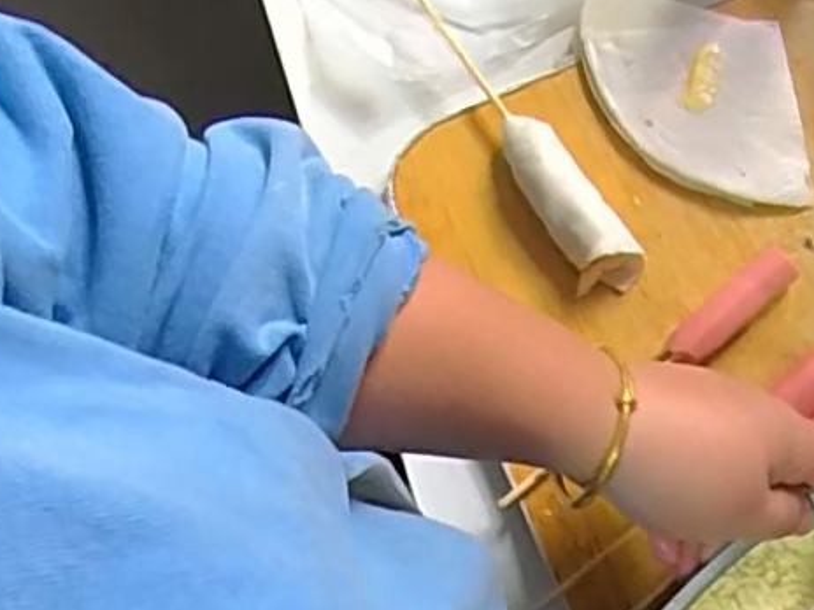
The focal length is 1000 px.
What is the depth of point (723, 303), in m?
0.445
